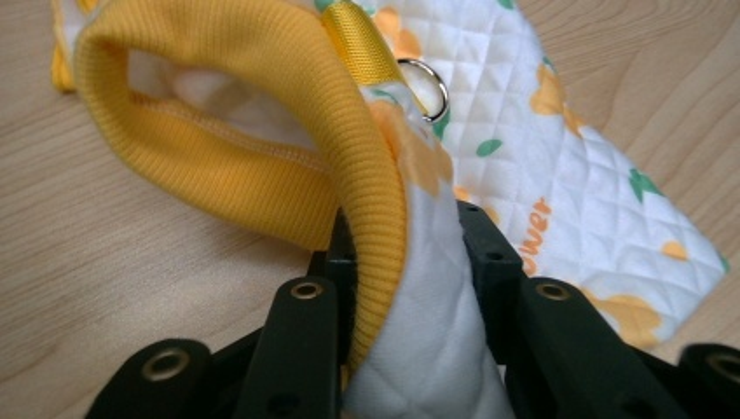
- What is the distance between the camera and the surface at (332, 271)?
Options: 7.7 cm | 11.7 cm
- 7.7 cm
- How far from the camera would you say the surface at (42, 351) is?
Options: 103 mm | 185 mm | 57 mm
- 103 mm
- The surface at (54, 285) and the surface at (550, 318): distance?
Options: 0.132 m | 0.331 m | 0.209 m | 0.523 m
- 0.132 m
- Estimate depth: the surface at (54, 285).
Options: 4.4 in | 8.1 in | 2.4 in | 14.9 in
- 4.4 in
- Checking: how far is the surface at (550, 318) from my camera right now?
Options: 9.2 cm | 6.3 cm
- 6.3 cm
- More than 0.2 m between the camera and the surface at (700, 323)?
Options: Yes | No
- No
